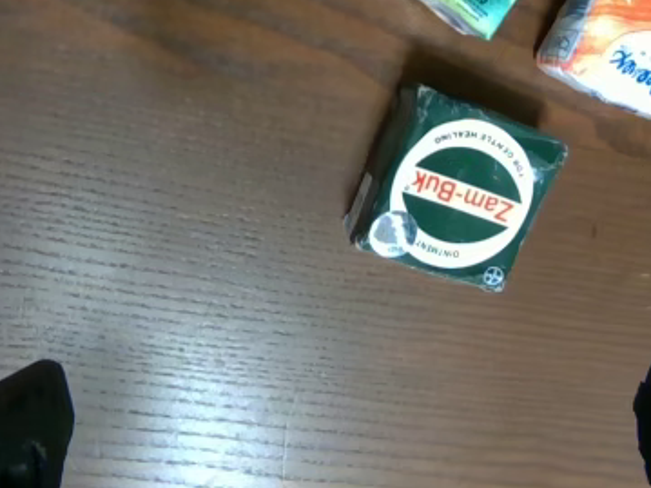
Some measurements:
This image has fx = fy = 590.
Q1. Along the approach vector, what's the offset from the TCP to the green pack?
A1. 117 millimeters

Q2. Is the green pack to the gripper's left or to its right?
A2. right

